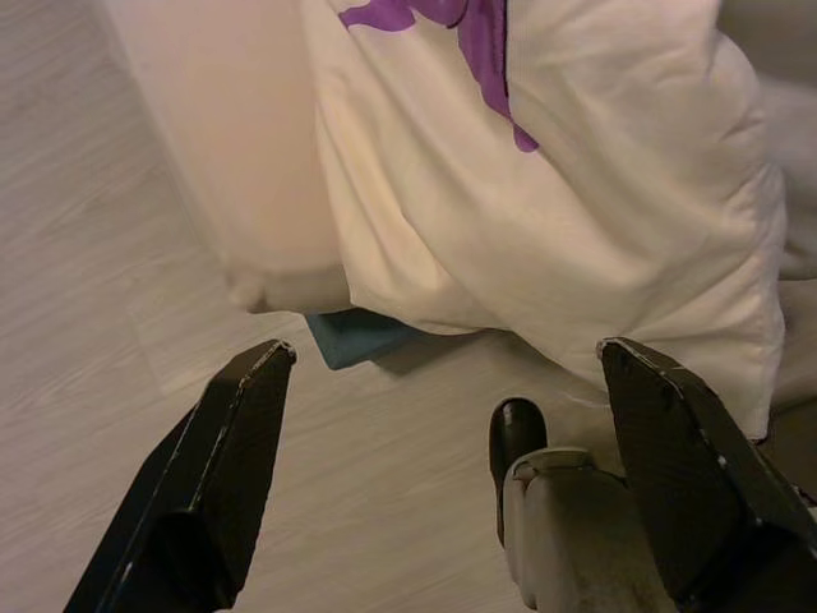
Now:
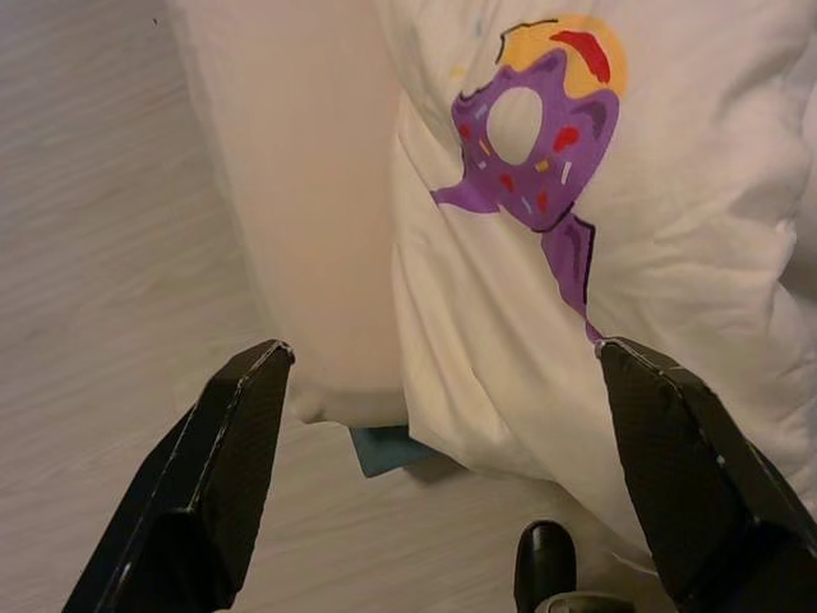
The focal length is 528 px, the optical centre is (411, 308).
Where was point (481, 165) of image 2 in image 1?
out of view
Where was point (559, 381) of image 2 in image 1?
[490, 201]
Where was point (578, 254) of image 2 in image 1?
[494, 34]
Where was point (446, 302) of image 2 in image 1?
[371, 148]
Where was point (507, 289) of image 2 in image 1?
[429, 111]
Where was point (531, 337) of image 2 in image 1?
[458, 159]
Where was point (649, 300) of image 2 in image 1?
[572, 64]
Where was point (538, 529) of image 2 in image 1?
[507, 406]
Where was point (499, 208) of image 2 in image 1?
[413, 15]
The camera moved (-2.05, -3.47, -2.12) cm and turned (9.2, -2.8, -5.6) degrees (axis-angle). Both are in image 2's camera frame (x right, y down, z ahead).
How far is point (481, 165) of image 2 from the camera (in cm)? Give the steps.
In image 1: out of view, so can't triangulate
Depth ≈ 24.5 cm
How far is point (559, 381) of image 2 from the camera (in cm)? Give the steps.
In image 1: (490, 201)
Lens distortion: small
Without the rotation = (490, 201) rotated by (-9.2, 2.8, 5.6) degrees = (521, 296)
Parallax in y = 296 - 381 = -85 px
Pixels from centre = 296 - 308 = -12 px
Depth = (focal length × move down - pixels from centre × move ahead) / parallax = (528 × (-3.47) - (-12) × (-2.12)) / (-85) = (-1832.16 - 25.44) / (-85) = -1857.6 / (-85) = 21.9 cm
